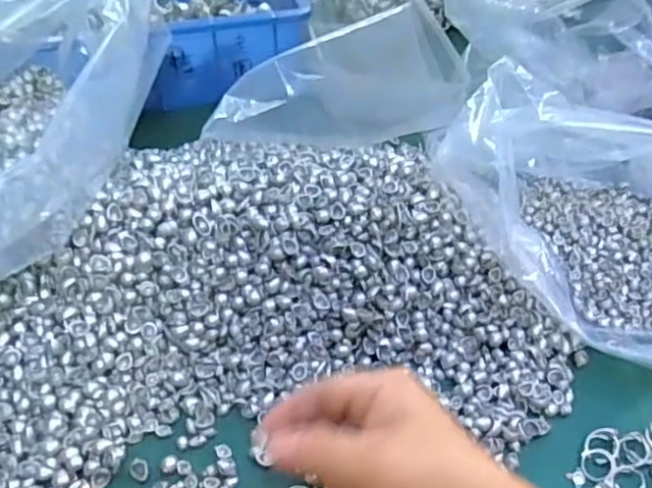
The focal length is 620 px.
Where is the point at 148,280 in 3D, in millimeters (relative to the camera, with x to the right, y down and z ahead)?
(-114, 26, 419)

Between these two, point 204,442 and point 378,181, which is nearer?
point 204,442

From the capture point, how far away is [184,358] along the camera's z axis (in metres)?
0.414

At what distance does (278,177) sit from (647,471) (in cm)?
31.3

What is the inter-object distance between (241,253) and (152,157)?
105 millimetres

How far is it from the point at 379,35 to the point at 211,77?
0.228 metres

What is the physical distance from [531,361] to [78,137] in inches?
13.75

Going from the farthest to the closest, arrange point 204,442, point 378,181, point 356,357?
point 378,181 > point 356,357 > point 204,442

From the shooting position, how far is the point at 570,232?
1.512 ft

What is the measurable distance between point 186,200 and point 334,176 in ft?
0.346

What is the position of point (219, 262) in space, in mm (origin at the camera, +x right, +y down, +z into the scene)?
(-70, 15, 428)

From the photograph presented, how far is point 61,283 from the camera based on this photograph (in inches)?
16.36

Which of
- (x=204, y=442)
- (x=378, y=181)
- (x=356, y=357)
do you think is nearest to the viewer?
(x=204, y=442)

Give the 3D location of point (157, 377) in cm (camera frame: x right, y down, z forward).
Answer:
(-10.7, 8.8, 40.4)

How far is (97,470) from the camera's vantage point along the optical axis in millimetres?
367

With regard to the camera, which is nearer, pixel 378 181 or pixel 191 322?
pixel 191 322

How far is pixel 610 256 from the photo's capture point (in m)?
0.441

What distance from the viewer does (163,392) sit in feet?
1.315

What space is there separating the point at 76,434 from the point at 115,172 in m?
0.184

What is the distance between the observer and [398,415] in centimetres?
28.3

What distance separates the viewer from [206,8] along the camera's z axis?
0.684 m

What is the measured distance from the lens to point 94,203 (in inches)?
16.84
